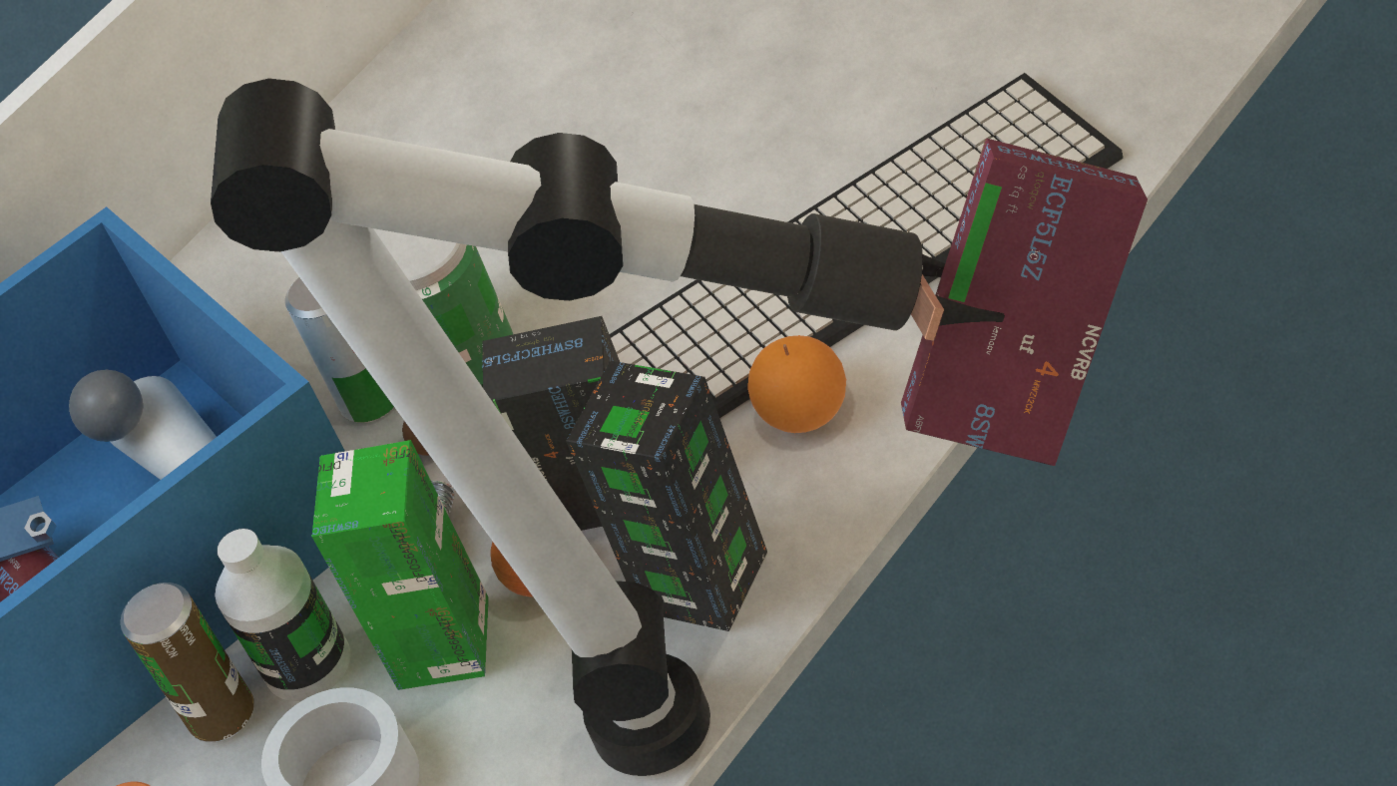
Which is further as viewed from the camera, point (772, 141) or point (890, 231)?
point (772, 141)

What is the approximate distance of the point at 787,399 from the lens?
198.6cm

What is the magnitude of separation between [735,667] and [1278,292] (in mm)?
1138

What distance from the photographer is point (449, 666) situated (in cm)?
194.1

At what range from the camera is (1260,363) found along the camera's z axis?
277.3 centimetres

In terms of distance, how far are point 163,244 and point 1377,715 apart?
118.0 centimetres

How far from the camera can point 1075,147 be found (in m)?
2.143

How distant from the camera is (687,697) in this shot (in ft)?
6.076

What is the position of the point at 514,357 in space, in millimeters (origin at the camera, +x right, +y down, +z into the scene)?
(-133, -26, 1930)

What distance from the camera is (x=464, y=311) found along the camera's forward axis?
2.084 meters

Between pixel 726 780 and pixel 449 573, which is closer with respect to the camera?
pixel 449 573

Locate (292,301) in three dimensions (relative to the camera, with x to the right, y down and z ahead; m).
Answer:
(-0.313, -0.070, 2.064)

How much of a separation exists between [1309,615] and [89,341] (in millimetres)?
1172

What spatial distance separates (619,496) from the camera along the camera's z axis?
6.036ft

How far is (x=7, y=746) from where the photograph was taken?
6.337 feet

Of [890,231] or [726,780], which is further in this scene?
[726,780]

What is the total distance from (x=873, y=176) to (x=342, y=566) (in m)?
0.584
